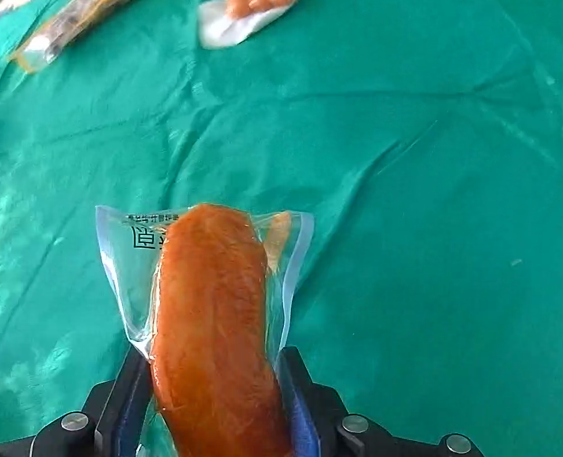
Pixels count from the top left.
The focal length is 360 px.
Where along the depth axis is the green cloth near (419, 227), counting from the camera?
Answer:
15.9 centimeters
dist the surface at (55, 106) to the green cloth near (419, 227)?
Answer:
27.3 centimeters
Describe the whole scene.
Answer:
A dark gripper holds a clear plastic packet containing a long, orange-brown, sausage-like food item. Below it is a wrinkled green covering. Parts of two other items, one of them in a shiny wrapper, show at the top left and top centre.
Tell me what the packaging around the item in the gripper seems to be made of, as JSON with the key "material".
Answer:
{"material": "clear plastic"}
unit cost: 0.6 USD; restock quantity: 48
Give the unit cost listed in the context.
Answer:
0.6 USD
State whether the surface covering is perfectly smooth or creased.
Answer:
The covering is creased, with several fold lines running across it.
